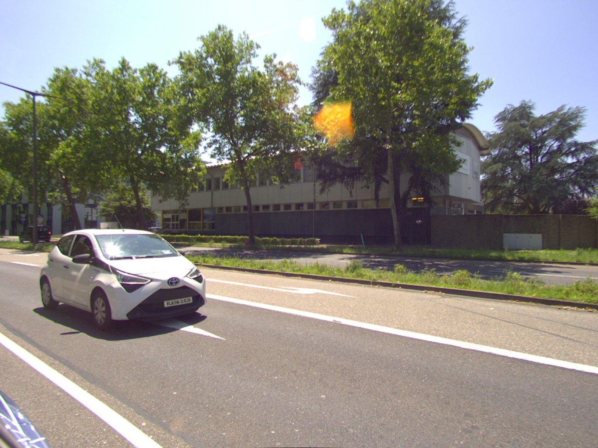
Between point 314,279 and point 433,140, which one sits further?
point 433,140

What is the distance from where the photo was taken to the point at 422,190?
79.2ft

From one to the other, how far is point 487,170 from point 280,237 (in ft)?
93.5

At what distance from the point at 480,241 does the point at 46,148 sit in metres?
42.3

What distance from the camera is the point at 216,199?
4358 centimetres

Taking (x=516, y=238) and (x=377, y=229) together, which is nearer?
(x=516, y=238)

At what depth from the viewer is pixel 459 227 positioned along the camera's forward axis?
27169mm

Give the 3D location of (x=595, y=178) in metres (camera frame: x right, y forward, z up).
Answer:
(35.56, 44.41, 5.31)

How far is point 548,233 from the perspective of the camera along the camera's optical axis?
81.6 ft

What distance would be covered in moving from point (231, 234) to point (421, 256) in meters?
28.5

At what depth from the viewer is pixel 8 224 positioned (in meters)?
79.5

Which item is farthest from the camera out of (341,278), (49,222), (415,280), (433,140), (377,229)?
(49,222)

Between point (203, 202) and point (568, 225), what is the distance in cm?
3611

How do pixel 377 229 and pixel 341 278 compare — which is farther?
pixel 377 229

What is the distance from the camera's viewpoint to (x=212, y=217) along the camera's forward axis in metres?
45.4

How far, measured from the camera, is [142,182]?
3128 cm

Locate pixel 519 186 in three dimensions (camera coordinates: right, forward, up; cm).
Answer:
(2696, 4525, 446)

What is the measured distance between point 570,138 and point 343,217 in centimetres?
3868

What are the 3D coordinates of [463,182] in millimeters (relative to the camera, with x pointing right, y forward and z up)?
(12846, 29031, 3173)

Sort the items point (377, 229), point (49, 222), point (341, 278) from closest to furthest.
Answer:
point (341, 278), point (377, 229), point (49, 222)

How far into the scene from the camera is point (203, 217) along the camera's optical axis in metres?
46.5

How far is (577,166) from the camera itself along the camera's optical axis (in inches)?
1930

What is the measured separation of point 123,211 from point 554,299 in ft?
188
